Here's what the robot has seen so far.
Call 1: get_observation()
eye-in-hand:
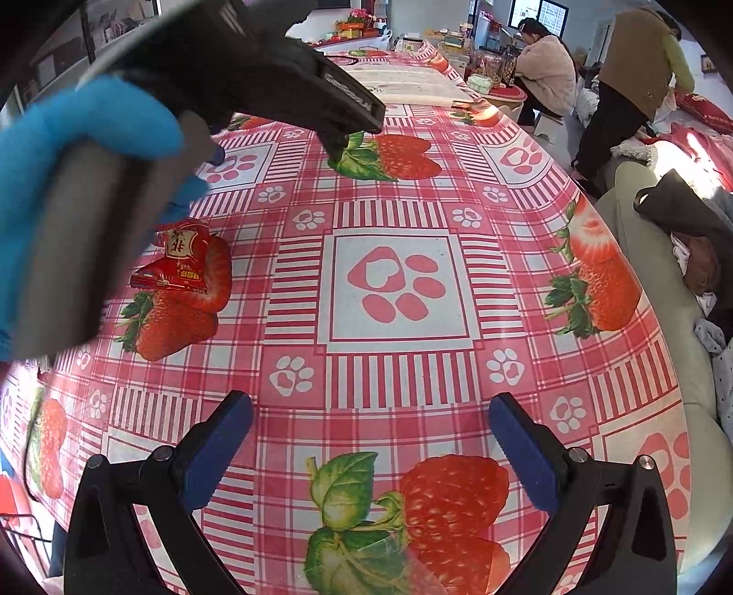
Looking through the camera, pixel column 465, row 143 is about 21.1 centimetres away.
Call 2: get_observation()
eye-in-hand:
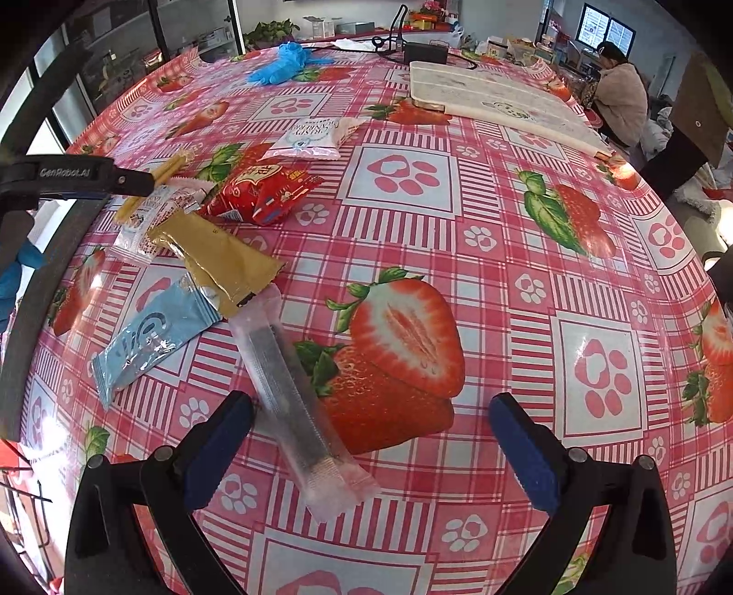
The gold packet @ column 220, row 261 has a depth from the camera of 12.3 centimetres.
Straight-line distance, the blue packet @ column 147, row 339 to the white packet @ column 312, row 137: 15.7 centimetres.
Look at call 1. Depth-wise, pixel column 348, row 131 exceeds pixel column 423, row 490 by 4.1 centimetres.
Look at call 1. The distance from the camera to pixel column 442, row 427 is 10.5 centimetres.
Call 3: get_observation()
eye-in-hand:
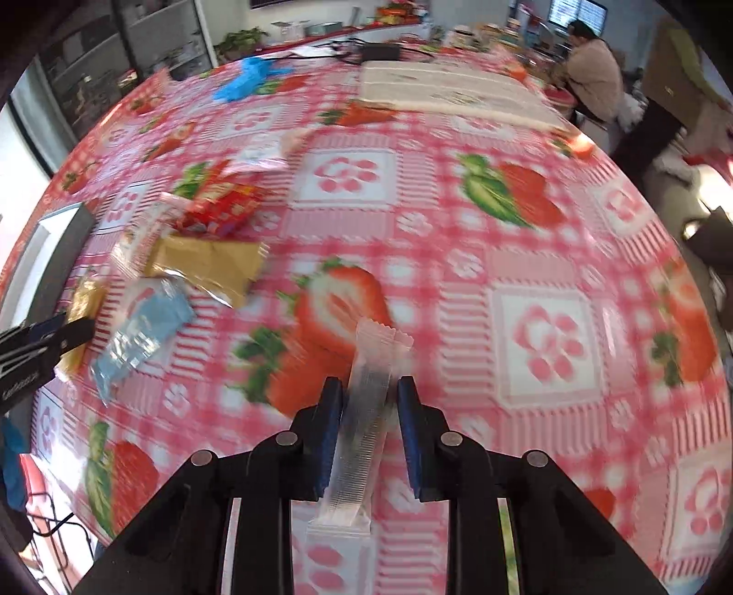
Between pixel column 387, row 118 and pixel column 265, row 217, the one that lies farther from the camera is pixel column 387, row 118.
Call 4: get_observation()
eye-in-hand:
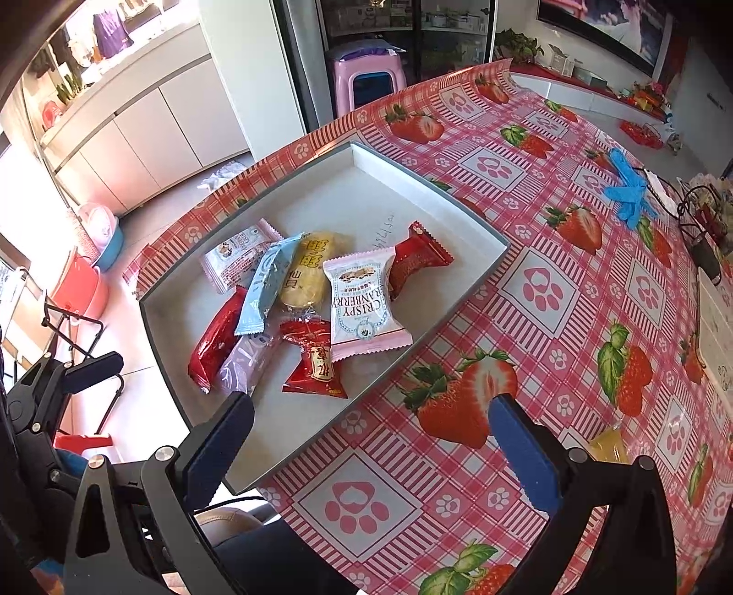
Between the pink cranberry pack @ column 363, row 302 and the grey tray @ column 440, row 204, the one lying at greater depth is the grey tray.
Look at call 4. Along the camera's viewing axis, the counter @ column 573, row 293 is 22.2 centimetres out.
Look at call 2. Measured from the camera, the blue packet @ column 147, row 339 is 10.8 centimetres away.
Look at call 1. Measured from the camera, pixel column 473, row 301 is 13.4 centimetres away.
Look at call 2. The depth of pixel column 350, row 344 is 12.2 centimetres.
